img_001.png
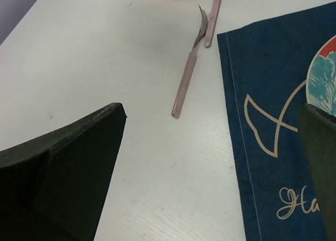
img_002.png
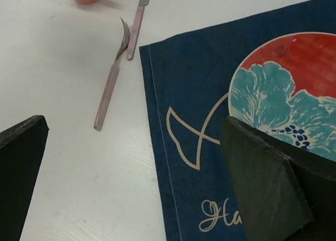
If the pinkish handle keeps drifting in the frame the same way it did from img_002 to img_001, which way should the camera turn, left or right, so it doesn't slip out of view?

right

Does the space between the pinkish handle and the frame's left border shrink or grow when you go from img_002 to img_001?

grow

